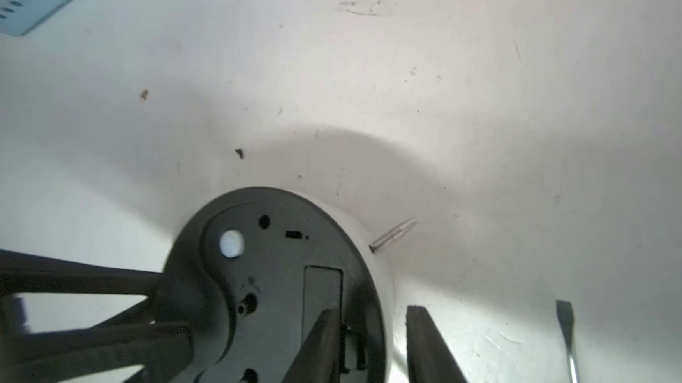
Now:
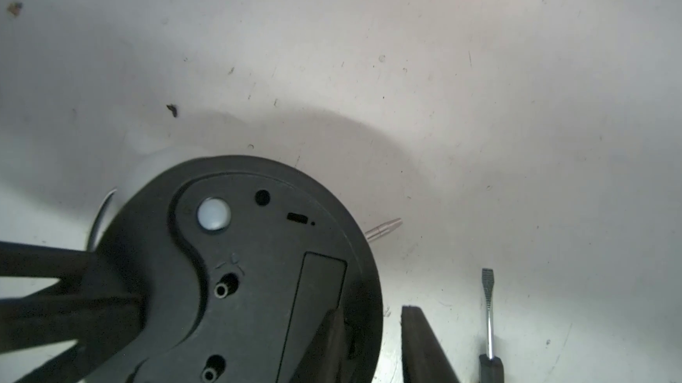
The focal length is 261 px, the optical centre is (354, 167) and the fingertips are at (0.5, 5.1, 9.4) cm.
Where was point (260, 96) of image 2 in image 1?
[304, 129]
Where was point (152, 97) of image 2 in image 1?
[225, 144]
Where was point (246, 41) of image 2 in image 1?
[290, 81]
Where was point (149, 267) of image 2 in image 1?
[191, 295]
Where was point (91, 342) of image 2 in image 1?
[151, 366]
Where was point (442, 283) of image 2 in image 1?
[506, 315]
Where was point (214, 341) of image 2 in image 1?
[245, 356]
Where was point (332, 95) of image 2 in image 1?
[366, 117]
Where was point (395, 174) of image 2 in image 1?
[436, 191]
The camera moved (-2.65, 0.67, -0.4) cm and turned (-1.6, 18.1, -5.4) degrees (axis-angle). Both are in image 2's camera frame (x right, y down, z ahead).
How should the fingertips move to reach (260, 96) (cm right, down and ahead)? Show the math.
Same point in image 1: (304, 129)
Lens distortion: small
Without the rotation = (304, 129) rotated by (1.6, -18.1, 5.4) degrees = (214, 107)
Shift in x = 214 − 260 = -46 px
Pixels from centre = 214 − 354 = -140 px
Depth = (focal length × move right − pixels from centre × move ahead) ÷ shift = (261 × (-2.65) − (-140) × (-0.4)) ÷ (-46) = (-691.65 − 56) ÷ (-46) = -747.65 ÷ (-46) = 16.3 cm
Right of the camera ≈ -5.9 cm
Down from the camera ≈ -4.2 cm
Offset = (right, down, depth) − fingertips = (-5.9, -4.2, 16.3) − (0.5, 5.1, 9.4) = (-6.4, -9.3, 6.9) cm
Is that point where the fingertips would close? no
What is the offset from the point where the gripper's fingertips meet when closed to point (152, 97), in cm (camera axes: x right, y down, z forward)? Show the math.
Same point in image 1: (225, 144)
Lens distortion: small
Without the rotation = (225, 144) rotated by (1.6, -18.1, 5.4) degrees = (102, 110)
Shift in x = 102 − 152 = -50 px
Pixels from centre = 102 − 354 = -252 px
Depth = (focal length × move right − pixels from centre × move ahead) ÷ shift = (261 × (-2.65) − (-252) × (-0.4)) ÷ (-50) = (-691.65 − 100.8) ÷ (-50) = -792.45 ÷ (-50) = 15.8 cm
Right of the camera ≈ -12.3 cm
Down from the camera ≈ -4.1 cm
Offset = (right, down, depth) − fingertips = (-12.3, -4.1, 15.8) − (0.5, 5.1, 9.4) = (-12.8, -9.2, 6.4) cm
Is that point where the fingertips would close? no
